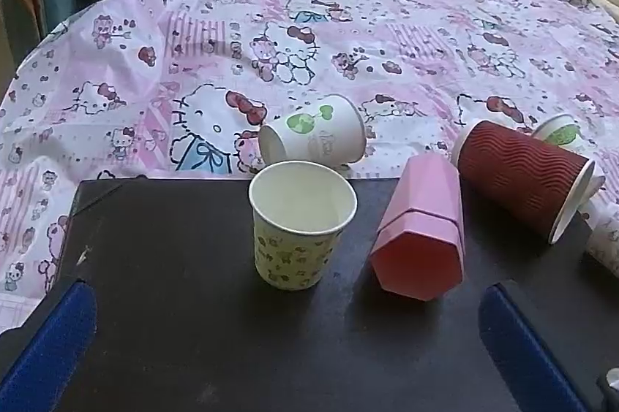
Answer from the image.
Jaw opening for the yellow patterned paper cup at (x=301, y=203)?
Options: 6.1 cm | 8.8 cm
6.1 cm
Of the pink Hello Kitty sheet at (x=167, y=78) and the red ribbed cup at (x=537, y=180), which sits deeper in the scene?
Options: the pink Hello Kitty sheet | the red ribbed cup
the pink Hello Kitty sheet
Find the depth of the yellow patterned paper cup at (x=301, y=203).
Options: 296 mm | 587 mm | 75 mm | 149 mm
296 mm
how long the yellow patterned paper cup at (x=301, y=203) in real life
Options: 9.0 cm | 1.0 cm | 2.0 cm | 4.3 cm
9.0 cm
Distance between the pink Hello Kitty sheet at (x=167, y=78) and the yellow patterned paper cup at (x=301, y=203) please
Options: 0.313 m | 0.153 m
0.313 m
